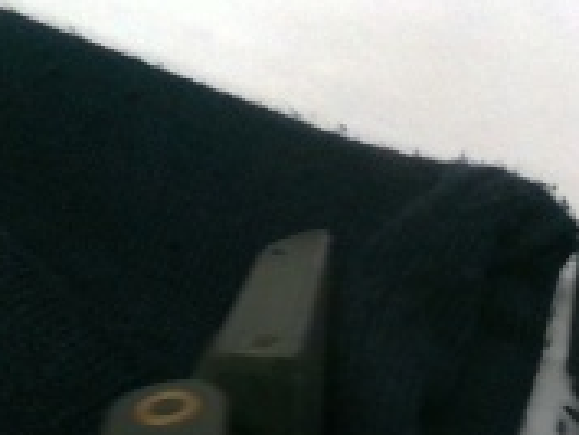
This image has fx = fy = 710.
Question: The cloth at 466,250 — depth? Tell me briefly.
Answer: 9.2 centimeters from the camera.

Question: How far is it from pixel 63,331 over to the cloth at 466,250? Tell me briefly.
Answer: 5.6 centimeters

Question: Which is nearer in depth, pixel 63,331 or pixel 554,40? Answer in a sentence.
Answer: Pixel 63,331 is nearer the lens.

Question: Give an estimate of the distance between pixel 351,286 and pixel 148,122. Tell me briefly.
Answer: Around 4.4 centimeters, point to point.

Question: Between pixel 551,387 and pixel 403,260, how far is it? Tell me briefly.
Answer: Best guess: 2.6 centimeters.

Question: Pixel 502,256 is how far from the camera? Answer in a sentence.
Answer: I'd say 9.3 centimeters.

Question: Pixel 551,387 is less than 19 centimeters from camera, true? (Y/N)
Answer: Y

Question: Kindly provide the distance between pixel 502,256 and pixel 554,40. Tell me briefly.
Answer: Close to 5.7 centimeters.

